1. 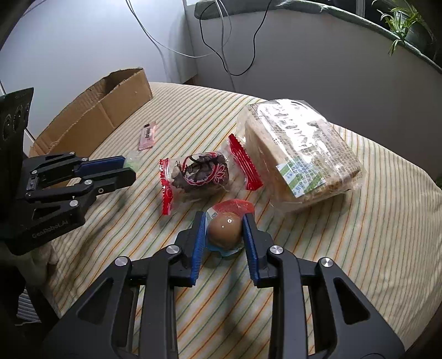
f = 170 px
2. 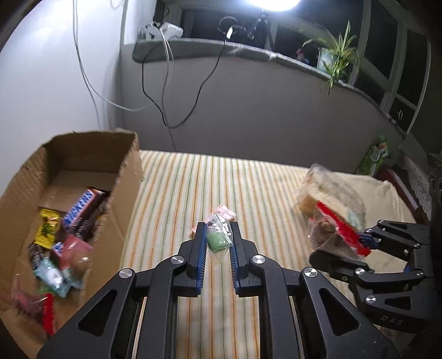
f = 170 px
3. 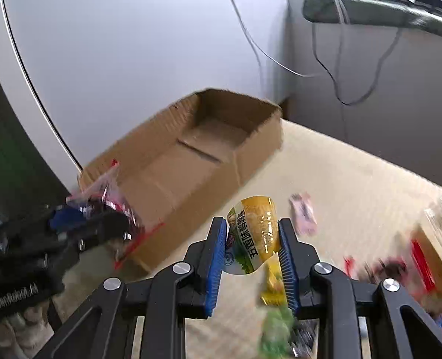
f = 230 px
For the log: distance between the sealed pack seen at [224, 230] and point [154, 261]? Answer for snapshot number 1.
55 mm
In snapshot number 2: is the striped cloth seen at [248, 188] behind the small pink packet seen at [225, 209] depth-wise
Yes
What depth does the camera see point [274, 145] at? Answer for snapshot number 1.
135 mm
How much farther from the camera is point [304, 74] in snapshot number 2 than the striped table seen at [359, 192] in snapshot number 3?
190 mm
